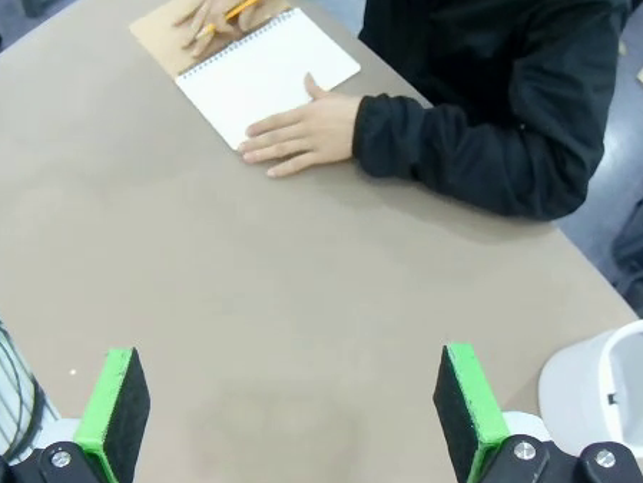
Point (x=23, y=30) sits 176 cm from the camera.
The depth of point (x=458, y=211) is 62 cm.
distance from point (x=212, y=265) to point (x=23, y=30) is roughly 184 cm
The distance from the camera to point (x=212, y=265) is 58 cm.
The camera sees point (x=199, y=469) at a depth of 50 cm.
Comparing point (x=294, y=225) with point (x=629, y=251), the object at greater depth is point (x=629, y=251).
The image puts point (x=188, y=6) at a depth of 71 cm.
